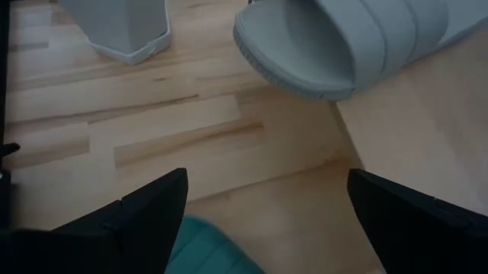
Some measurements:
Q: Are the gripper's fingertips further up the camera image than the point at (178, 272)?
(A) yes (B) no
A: (A)
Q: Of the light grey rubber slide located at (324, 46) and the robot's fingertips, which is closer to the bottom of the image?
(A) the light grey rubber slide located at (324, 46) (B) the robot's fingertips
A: (B)
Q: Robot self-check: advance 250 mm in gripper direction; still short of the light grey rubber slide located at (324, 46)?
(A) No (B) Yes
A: (A)
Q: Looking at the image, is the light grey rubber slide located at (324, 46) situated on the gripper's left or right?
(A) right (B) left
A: (A)
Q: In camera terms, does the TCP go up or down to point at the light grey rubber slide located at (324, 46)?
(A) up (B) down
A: (A)
